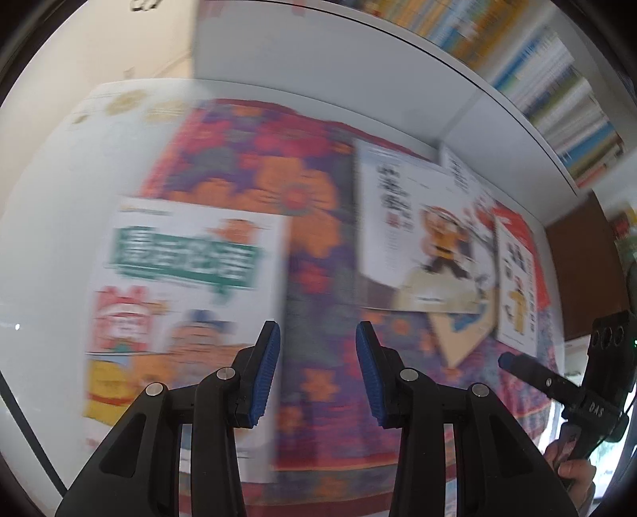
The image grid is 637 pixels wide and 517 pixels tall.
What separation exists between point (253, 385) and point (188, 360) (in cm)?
10.4

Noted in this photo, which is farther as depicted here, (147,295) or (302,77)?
(302,77)

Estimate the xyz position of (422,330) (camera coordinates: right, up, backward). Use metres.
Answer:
(0.117, -0.071, -0.240)

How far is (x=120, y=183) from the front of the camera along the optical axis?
8.45 inches

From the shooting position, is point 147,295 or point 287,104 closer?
point 147,295

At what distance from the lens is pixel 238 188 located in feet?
0.79

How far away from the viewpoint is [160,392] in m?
0.06

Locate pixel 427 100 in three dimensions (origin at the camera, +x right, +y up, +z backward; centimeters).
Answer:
(20.1, 29.4, -32.7)

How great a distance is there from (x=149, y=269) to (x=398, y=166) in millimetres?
313

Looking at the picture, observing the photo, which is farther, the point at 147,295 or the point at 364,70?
the point at 364,70

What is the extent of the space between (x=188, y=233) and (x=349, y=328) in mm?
162

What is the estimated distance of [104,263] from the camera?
0.481 feet

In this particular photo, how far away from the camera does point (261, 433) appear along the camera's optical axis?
0.480ft

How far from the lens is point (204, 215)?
0.18m

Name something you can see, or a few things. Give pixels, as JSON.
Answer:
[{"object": "white table", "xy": [51, 190]}]

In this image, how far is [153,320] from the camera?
0.15m

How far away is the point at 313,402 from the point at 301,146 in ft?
0.92

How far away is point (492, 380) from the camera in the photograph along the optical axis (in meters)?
0.24
